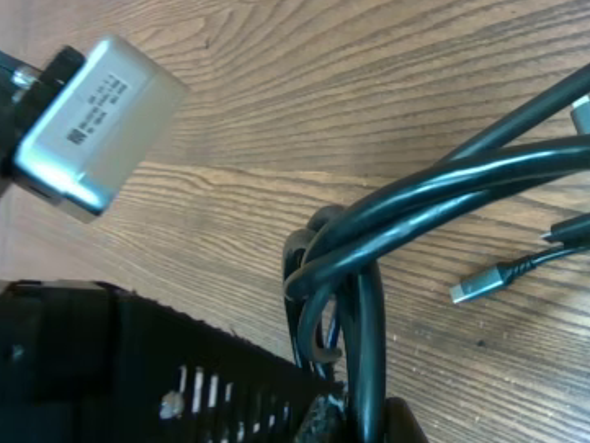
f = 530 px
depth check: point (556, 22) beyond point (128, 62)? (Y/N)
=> Y
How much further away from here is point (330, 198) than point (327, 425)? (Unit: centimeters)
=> Around 24.7 cm, I think.
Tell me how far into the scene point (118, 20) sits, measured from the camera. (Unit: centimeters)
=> Approximately 57.7 cm.
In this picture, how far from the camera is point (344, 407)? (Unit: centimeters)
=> Around 8.4 cm.
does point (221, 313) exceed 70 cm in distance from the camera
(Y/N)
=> N
